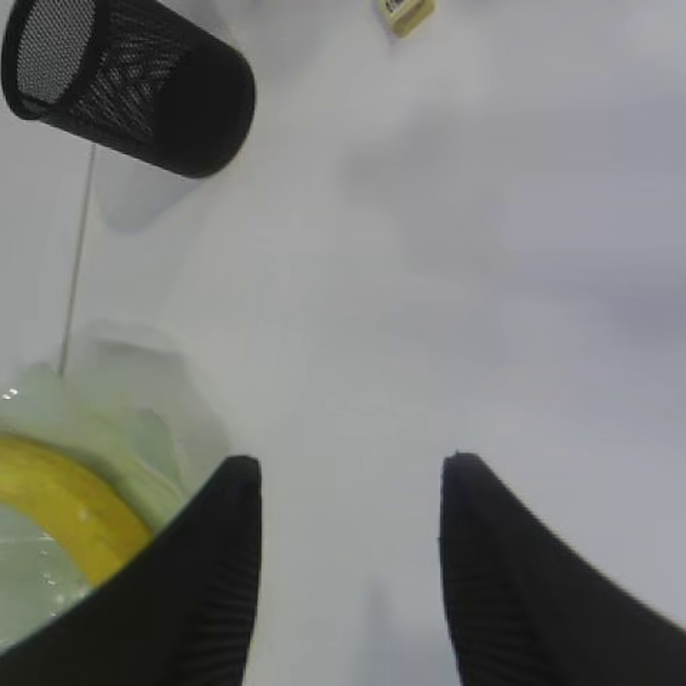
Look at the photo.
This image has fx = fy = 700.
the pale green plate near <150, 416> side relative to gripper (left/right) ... left
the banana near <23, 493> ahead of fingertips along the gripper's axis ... 240 mm
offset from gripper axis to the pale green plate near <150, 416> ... 114 mm left, 130 mm down
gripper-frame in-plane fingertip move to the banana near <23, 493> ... 184 mm left, 166 mm down
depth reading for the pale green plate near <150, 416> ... 416 mm
